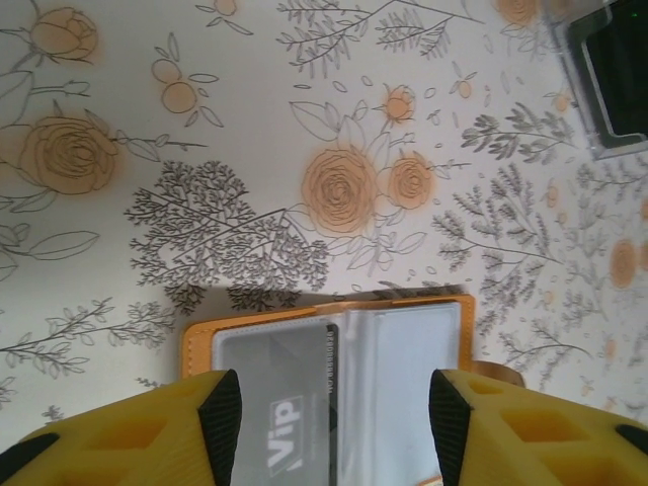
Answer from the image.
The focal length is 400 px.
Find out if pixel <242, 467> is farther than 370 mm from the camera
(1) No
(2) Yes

1

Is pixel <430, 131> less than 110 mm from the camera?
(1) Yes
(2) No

2

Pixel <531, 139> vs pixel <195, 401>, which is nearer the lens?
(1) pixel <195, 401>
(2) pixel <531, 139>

1

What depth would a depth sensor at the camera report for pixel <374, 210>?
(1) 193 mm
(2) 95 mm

1

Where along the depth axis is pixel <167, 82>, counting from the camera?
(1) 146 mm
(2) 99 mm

1

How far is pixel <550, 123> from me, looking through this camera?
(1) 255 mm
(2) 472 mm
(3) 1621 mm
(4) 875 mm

1

